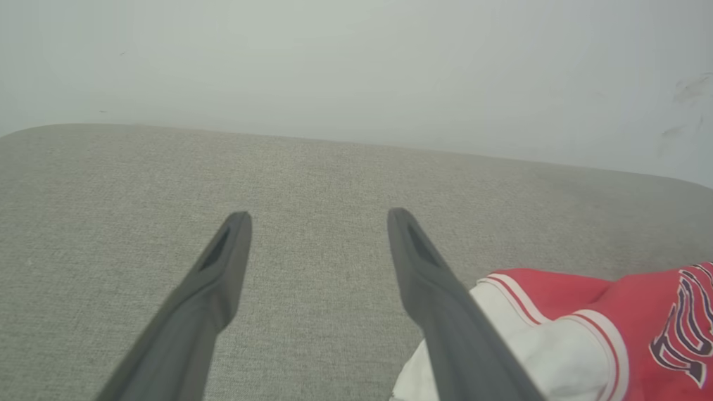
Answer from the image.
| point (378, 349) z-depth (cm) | 23 |
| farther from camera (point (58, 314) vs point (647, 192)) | point (647, 192) |
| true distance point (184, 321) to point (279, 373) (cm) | 16 |
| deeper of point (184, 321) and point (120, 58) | point (120, 58) |
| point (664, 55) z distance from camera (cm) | 62 |
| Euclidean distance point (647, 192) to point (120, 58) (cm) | 85 |
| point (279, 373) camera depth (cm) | 21 |
